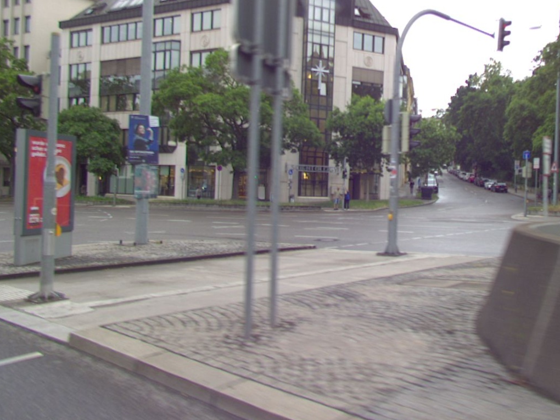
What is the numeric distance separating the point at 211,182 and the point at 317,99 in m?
13.4

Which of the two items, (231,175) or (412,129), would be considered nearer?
(412,129)

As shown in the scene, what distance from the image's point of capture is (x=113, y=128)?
2120 inches

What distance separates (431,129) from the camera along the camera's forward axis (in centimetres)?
5947

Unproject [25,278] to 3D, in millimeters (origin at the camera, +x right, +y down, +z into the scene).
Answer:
(-4135, 1082, 9869)

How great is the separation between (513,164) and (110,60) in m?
50.1

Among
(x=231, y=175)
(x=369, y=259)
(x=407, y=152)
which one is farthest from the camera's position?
(x=231, y=175)

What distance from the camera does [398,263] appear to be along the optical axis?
1089 cm

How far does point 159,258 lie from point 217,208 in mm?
28747

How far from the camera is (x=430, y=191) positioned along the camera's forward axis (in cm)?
5742

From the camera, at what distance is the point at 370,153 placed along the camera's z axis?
46080mm

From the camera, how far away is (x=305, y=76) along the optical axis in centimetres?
5199

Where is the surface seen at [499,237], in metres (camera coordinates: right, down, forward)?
(7.36, 0.93, 17.65)

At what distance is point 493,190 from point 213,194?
40.4 metres

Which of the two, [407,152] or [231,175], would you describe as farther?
[231,175]

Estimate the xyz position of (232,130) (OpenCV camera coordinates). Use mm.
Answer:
(-3685, -6157, 44405)

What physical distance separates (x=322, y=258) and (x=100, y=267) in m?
4.39

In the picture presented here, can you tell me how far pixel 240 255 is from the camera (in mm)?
12919

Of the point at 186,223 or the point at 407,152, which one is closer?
the point at 407,152

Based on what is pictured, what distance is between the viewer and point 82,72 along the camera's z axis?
62.1 m

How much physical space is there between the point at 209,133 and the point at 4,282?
38.5 metres

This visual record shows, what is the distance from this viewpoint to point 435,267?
403 inches

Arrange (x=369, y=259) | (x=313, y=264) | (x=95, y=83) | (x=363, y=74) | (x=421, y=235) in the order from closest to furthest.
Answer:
(x=313, y=264)
(x=369, y=259)
(x=421, y=235)
(x=363, y=74)
(x=95, y=83)
